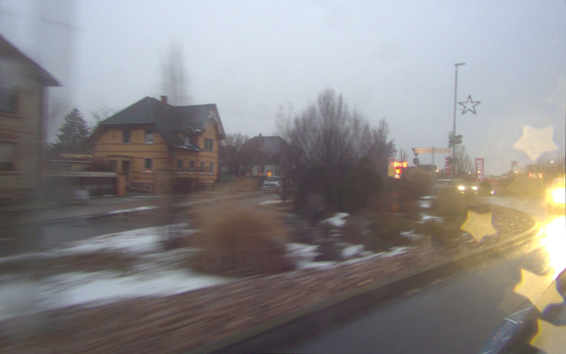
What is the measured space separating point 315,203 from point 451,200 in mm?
6731

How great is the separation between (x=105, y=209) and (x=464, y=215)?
15649 mm

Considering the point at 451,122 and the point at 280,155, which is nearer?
the point at 451,122

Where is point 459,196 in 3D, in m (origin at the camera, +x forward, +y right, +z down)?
(11.28, 6.95, 0.85)

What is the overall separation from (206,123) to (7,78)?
29859 mm

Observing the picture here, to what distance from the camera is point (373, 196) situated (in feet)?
32.2

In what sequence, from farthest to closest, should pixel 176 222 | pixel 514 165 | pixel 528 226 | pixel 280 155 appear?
pixel 514 165
pixel 280 155
pixel 528 226
pixel 176 222

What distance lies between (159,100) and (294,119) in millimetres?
13538

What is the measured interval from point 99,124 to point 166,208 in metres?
30.0

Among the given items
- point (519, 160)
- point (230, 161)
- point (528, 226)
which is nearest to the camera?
point (528, 226)

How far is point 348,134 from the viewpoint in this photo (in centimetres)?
1737

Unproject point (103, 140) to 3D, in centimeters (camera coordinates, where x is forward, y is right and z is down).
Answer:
(3131, -1877, -344)

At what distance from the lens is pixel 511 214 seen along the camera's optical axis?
34.0 ft

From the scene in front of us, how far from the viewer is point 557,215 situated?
1327cm

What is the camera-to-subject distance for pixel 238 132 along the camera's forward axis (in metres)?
46.8

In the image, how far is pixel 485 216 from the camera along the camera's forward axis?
986 centimetres

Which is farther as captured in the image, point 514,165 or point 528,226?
point 514,165

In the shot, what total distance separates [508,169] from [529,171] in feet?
39.7

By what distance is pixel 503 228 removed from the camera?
25.5ft

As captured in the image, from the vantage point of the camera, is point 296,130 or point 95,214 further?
point 296,130

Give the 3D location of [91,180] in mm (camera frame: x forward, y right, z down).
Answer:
(20944, -13451, 458)

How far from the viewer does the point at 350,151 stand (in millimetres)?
17083

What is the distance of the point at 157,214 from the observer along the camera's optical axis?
6.17m
